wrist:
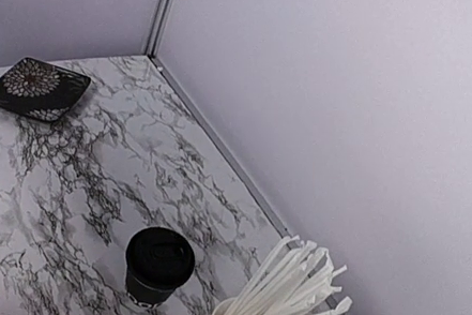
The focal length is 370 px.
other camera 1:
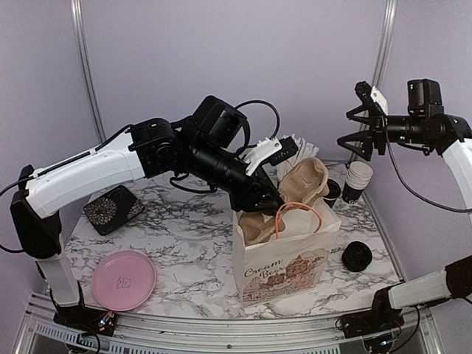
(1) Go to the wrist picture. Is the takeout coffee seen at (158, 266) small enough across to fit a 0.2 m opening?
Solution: yes
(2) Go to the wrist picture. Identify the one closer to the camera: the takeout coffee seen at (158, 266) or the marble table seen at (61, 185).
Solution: the takeout coffee
